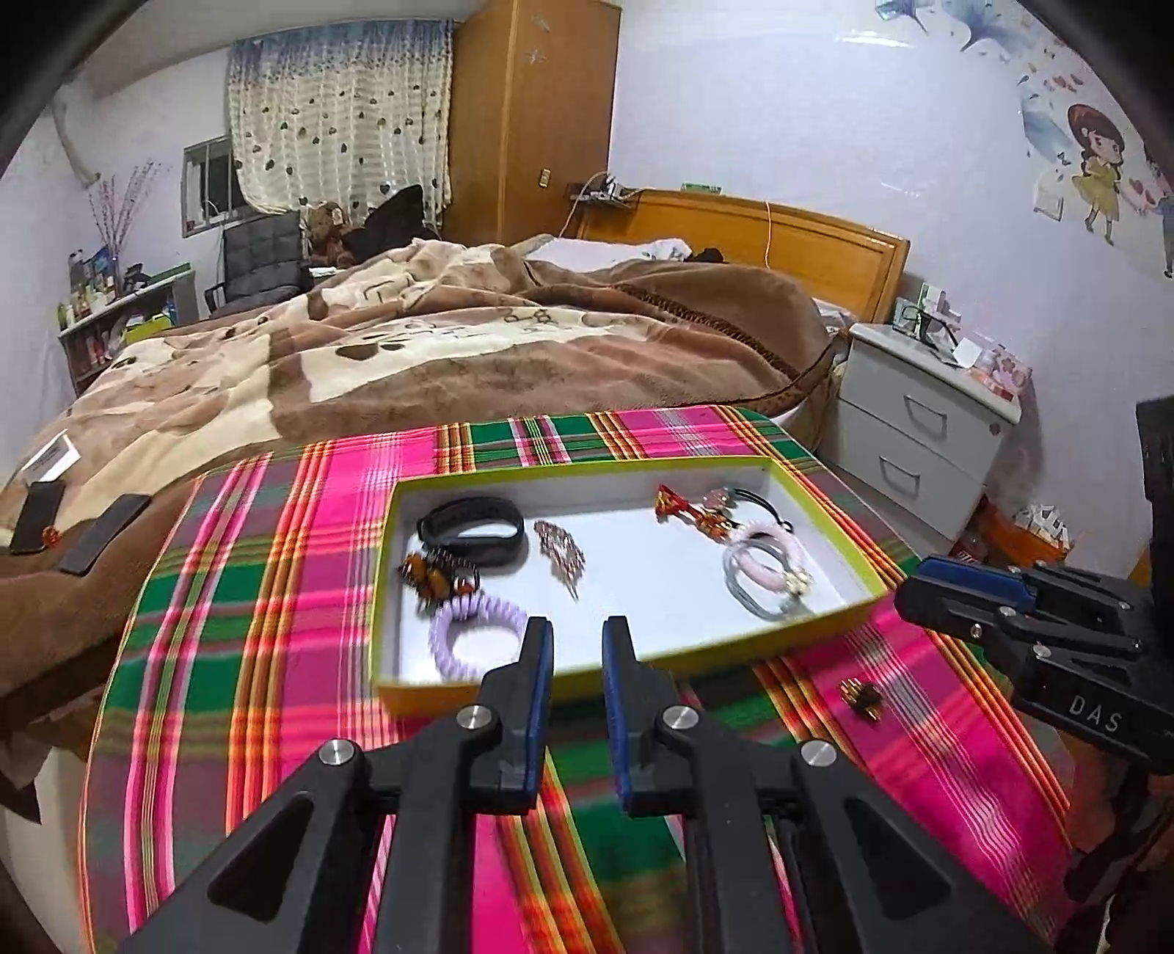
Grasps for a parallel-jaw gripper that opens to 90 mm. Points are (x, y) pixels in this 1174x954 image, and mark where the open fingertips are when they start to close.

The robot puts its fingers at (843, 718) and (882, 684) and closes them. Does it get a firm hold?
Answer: Yes

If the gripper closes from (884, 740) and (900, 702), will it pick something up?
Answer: No

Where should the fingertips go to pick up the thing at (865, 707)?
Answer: [[852, 724], [875, 682]]

